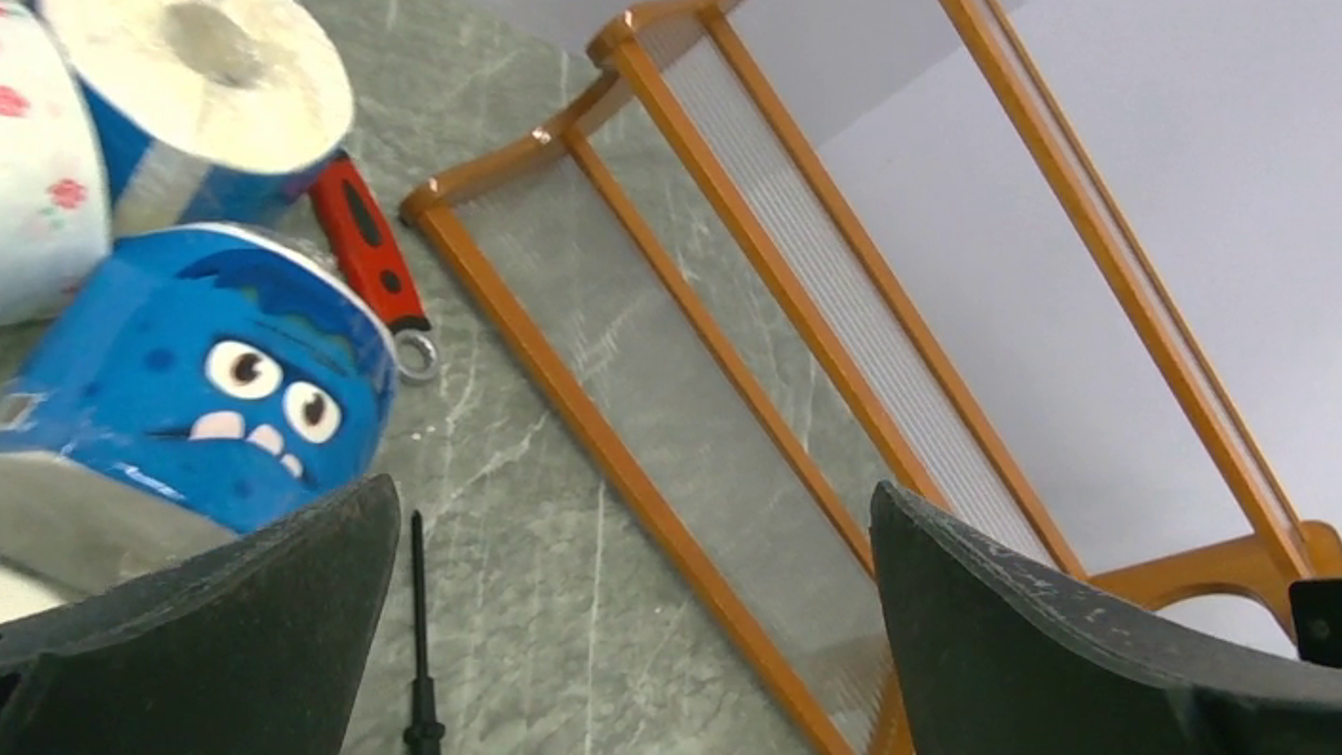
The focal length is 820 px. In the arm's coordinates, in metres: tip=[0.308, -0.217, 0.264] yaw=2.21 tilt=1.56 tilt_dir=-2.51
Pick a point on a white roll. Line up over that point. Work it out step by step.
White roll: at (206, 63)
Spot straight below the gripper: (151, 752)
Gap right in the picture ~ -0.094 m (measured in the arm's xy plane; from this camera angle, the point appears right of the landing spot)
Gap up in the picture ~ 0.200 m
Picture right, in the arm's axes = (cos(yaw), sin(yaw)) = (cos(2.21), sin(2.21)) = (-0.597, 0.803)
Picture up, in the arm's axes = (-sin(yaw), cos(yaw)) = (-0.803, -0.597)
Move = gap right * picture right + gap up * picture up = -0.094 * (-0.597, 0.803) + 0.200 * (-0.803, -0.597) = (-0.104, -0.195) m
Target = tip + move = (0.308, -0.217) + (-0.104, -0.195) = (0.204, -0.412) m
Distance to move = sqrt((-0.104)**2 + (-0.195)**2) = 0.221 m
Lined up before the move (within 0.02 m)? 0.221 >= 0.02, so no
